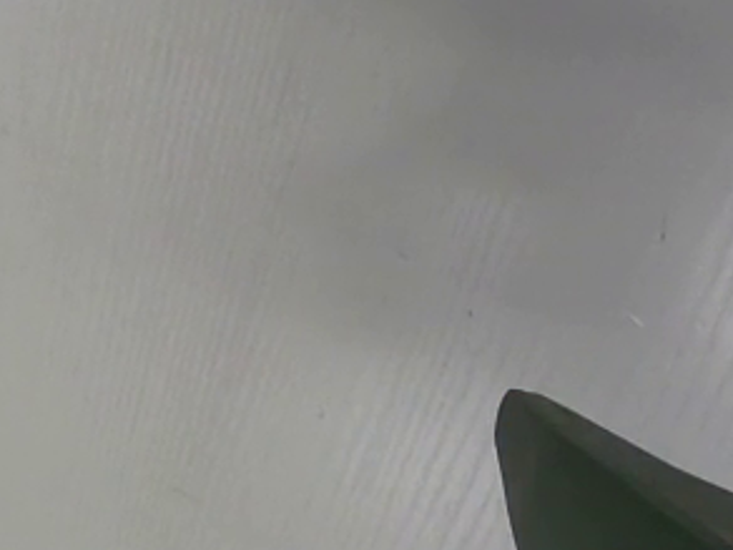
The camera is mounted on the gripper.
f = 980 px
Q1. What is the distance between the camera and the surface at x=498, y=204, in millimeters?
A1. 266 mm.

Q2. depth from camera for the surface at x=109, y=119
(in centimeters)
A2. 28.8 cm.

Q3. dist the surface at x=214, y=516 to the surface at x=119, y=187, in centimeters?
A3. 10.8 cm.

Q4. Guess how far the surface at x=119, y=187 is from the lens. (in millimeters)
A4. 292 mm.

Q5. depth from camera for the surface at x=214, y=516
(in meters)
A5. 0.307 m.

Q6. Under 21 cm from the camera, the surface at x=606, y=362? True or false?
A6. False.

